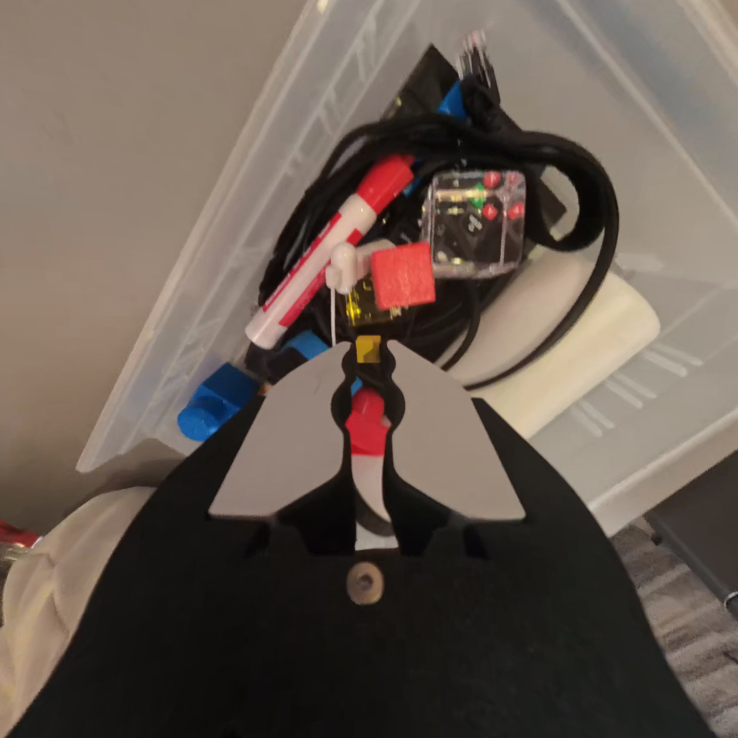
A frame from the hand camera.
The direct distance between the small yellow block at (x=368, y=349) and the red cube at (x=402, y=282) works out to 33 mm.
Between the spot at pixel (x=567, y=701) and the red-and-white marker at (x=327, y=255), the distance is 157 mm.
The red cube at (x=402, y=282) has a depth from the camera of 135 mm.
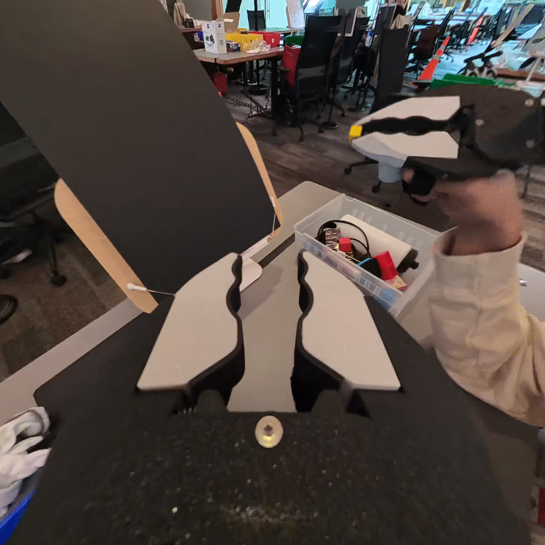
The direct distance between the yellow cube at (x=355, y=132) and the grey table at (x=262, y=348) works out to 388 mm.
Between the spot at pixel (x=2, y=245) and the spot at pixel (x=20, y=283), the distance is 277 mm.
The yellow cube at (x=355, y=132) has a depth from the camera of 229 mm.
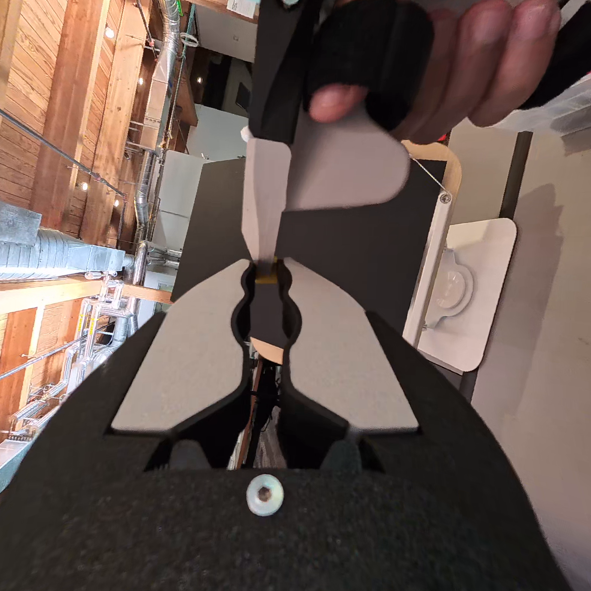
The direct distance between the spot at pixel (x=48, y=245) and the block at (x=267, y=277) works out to 3162 mm.
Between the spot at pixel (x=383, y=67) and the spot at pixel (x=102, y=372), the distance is 114 mm.
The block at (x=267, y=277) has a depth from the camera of 134 mm.
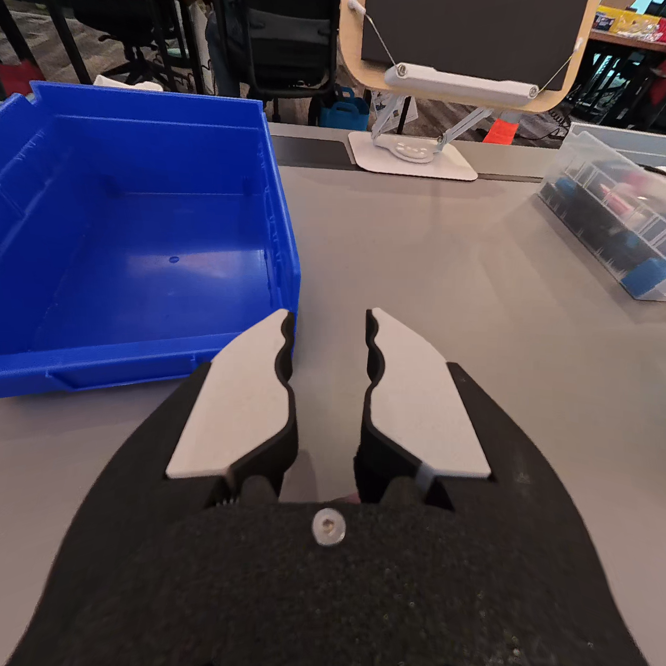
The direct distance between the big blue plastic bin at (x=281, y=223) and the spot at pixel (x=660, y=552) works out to 337 mm.
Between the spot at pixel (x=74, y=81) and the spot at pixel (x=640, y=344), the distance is 3743 mm.
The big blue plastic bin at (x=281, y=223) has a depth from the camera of 192 mm.
